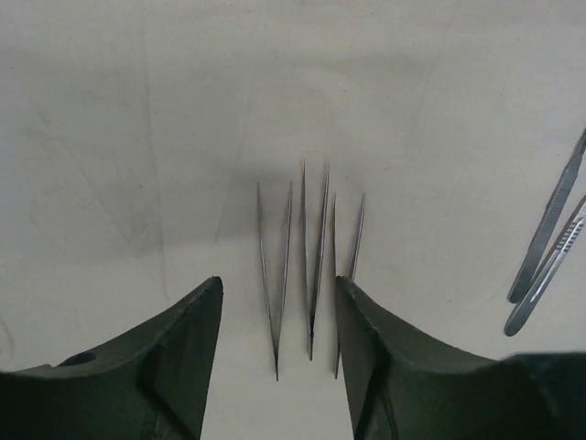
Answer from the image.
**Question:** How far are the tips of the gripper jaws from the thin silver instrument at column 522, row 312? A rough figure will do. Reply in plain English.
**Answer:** Roughly 8 in.

